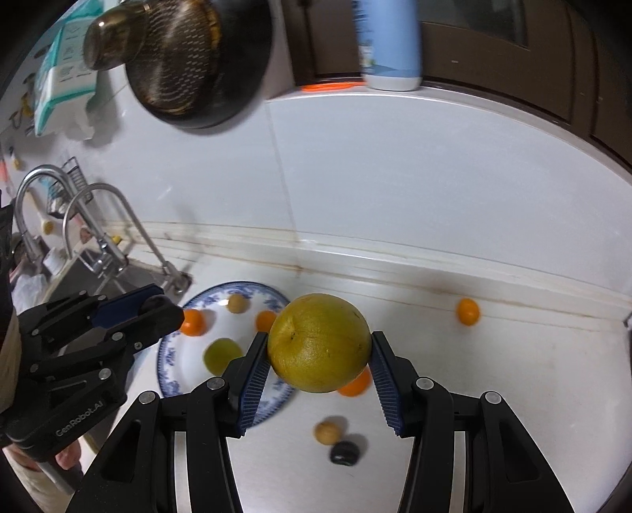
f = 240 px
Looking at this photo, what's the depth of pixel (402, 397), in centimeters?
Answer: 7.0 centimetres
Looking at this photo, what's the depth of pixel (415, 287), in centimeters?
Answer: 32.4 centimetres
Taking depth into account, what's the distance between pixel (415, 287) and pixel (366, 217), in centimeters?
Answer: 12.4 centimetres
